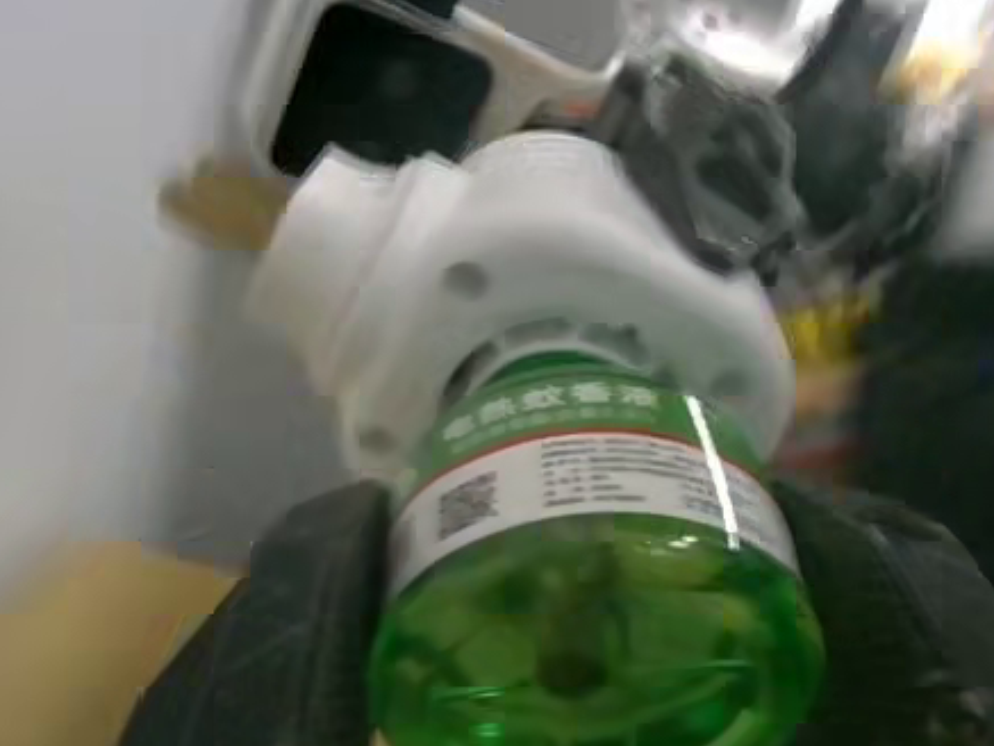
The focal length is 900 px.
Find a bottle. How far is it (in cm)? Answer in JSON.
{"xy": [592, 615], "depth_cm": 7.7}
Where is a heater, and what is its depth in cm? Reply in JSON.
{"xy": [531, 262], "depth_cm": 10.9}
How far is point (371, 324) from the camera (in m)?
0.114
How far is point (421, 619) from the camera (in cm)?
7.8
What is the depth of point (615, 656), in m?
0.080
